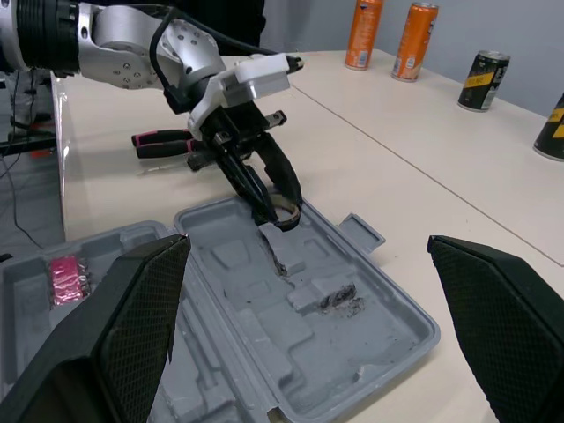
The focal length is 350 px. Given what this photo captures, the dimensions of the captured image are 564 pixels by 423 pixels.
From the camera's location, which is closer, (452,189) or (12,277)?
(12,277)

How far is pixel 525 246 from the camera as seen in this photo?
321 millimetres

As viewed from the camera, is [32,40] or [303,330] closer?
[303,330]

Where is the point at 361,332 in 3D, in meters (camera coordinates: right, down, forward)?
(0.049, 0.079, 0.228)

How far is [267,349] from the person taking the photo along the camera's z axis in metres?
0.21

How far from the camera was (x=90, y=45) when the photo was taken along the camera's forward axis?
275 millimetres

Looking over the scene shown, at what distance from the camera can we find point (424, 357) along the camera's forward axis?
0.22 m

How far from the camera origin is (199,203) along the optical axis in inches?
13.22

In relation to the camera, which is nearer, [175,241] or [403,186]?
[175,241]

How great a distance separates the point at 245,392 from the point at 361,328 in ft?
0.29

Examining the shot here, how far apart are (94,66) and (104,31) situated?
0.03 m

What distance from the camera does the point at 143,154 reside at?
37.9 centimetres

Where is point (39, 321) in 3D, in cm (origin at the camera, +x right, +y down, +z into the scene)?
(-16.1, 7.1, 22.0)

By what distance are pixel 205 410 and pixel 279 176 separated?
20.7 cm

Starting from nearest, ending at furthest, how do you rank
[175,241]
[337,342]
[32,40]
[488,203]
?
1. [175,241]
2. [337,342]
3. [32,40]
4. [488,203]

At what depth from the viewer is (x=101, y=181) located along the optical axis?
352mm

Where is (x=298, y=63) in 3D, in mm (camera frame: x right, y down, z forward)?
(9, -118, 272)

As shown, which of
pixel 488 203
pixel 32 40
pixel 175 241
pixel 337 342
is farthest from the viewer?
pixel 488 203

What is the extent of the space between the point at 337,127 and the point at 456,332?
0.44 metres

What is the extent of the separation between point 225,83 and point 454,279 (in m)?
0.22

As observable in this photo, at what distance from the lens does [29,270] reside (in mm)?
240

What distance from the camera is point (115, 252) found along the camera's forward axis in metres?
0.27

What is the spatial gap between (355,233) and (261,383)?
14.2 centimetres
